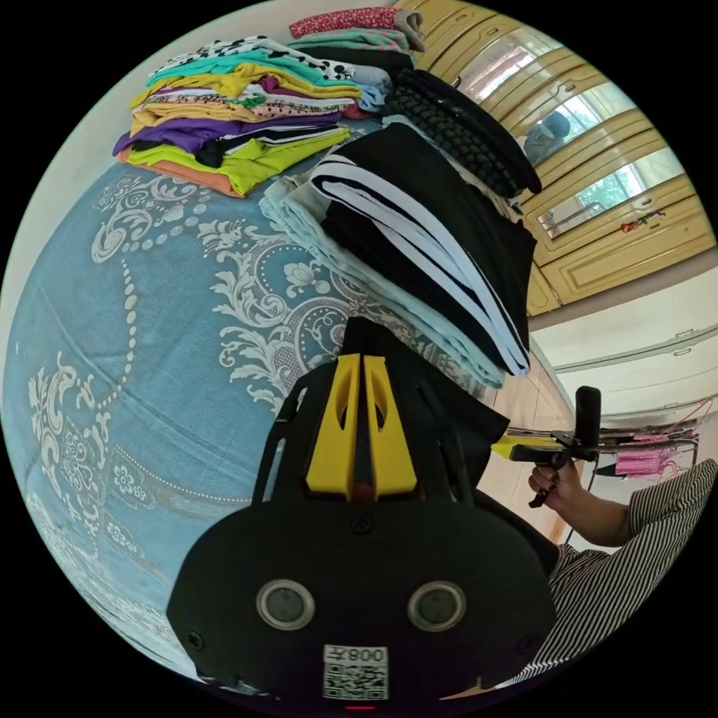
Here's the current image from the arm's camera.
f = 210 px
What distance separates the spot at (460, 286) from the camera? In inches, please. 9.1 inches.
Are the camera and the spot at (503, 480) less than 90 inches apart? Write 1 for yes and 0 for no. 1
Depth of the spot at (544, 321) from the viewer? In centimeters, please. 131.4 centimeters.
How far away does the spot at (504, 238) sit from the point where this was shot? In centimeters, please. 31.1 centimeters.
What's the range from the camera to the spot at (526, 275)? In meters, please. 0.345 meters.
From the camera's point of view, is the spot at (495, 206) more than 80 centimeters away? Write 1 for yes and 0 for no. 0
